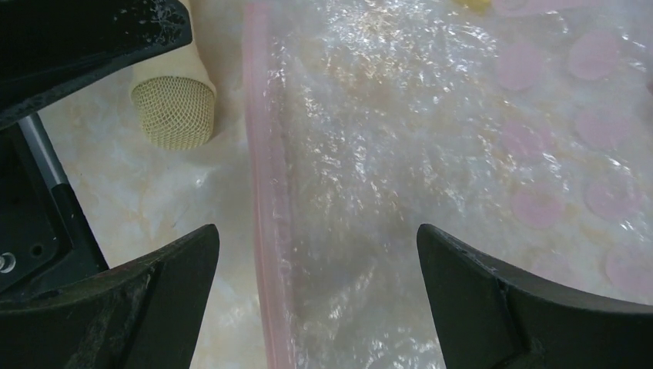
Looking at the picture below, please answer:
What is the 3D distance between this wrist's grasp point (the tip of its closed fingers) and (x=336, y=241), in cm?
5.7

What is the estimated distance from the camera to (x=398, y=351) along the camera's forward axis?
0.189m

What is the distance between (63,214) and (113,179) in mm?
41

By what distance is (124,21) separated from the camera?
0.326 feet

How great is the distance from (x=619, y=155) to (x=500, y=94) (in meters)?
0.075

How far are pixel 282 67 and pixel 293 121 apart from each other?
0.040 meters

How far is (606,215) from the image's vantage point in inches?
7.38

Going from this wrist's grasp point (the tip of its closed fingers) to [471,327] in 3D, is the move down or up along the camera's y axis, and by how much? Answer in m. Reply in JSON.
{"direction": "down", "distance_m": 0.021}

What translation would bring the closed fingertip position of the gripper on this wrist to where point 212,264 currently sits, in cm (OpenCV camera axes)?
(-4.4, 1.2, -1.0)

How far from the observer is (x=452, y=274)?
111mm

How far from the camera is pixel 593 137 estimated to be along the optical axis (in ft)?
0.641

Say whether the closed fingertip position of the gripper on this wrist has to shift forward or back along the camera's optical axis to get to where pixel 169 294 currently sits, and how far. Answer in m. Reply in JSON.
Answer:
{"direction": "back", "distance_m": 0.048}

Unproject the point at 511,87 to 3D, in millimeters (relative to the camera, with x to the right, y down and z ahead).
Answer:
(115, -62, 206)

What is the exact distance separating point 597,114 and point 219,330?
0.264m

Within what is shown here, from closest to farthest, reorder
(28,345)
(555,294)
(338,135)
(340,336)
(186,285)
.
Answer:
(28,345) → (555,294) → (186,285) → (340,336) → (338,135)

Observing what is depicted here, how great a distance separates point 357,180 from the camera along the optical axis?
0.682ft

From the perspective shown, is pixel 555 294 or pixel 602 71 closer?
pixel 555 294

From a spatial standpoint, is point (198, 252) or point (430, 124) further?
point (430, 124)

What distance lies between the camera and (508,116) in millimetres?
203

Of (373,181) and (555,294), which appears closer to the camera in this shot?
(555,294)

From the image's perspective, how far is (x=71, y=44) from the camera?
0.092m

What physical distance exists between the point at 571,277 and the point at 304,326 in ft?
0.507

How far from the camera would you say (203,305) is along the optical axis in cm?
13.1

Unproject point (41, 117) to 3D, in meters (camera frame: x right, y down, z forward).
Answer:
(-0.212, -0.052, 0.245)

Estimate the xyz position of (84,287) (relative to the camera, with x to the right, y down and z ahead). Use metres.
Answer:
(-0.059, 0.024, 0.080)

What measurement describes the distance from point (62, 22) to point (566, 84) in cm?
24.7

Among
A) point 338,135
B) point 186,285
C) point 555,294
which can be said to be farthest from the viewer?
point 338,135
